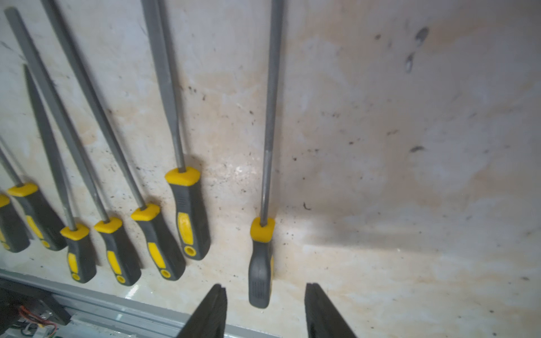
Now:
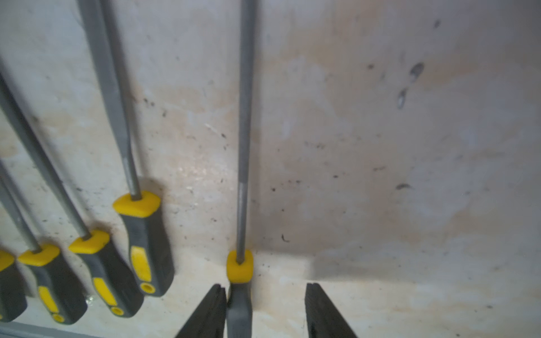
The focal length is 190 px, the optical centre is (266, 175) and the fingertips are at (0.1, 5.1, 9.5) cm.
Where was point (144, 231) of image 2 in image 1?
[188, 198]
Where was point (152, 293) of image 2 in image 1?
[193, 255]
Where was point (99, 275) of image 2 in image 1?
[152, 240]
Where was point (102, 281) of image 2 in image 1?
[155, 246]
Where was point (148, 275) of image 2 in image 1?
[191, 239]
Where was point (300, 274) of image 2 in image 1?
[322, 242]
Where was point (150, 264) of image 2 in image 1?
[193, 228]
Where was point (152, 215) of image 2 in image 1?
[194, 185]
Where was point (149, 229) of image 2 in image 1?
[192, 196]
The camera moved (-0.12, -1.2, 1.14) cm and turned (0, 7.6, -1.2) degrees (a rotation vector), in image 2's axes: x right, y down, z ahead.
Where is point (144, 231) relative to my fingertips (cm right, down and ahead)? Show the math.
In image 1: (188, 198)
Lens distortion: small
Without the rotation = (188, 198) rotated by (0, -7.6, 1.2) degrees = (156, 198)
Parallax in y = 198 - 231 = -33 px
Pixels from centre = 198 - 175 = 23 px
Depth = (focal length * move down - pixels from centre * move ahead) / parallax = (190 * (-1.2) - 23 * 1.14) / (-33) = (-228 - 26.22) / (-33) = -254.22 / (-33) = 7.7 cm
Right of the camera ≈ -5.0 cm
Down from the camera ≈ 2.1 cm
Offset = (right, down, depth) - fingertips = (-5.0, 2.1, 7.7) - (0.1, 5.1, 9.5) = (-5.1, -3.0, -1.8) cm
Between the fingers? no
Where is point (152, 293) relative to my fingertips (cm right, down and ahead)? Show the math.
In image 1: (193, 255)
Lens distortion: small
Without the rotation = (193, 255) rotated by (0, -7.6, 1.2) degrees = (161, 258)
Parallax in y = 258 - 293 = -35 px
Pixels from centre = 258 - 175 = 83 px
Depth = (focal length * move down - pixels from centre * move ahead) / parallax = (190 * (-1.2) - 83 * 1.14) / (-35) = (-228 - 94.62) / (-35) = -322.62 / (-35) = 9.2 cm
Right of the camera ≈ -5.6 cm
Down from the camera ≈ 5.3 cm
Offset = (right, down, depth) - fingertips = (-5.6, 5.3, 9.2) - (0.1, 5.1, 9.5) = (-5.7, 0.2, -0.3) cm
Between the fingers? no
